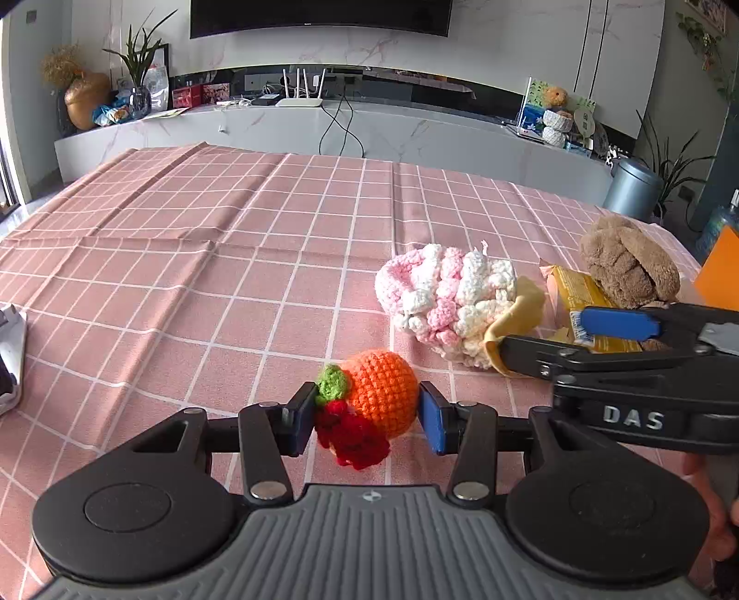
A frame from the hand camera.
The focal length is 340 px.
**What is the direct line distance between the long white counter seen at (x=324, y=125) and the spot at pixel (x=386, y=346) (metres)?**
approx. 1.343 m

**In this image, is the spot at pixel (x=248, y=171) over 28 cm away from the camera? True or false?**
true

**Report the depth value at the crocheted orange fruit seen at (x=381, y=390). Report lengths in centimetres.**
approx. 12.9 cm

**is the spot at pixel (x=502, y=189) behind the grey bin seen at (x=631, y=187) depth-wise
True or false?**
false

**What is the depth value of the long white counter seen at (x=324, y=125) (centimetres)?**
approx. 128.7 cm

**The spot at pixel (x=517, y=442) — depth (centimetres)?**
approx. 8.9 cm

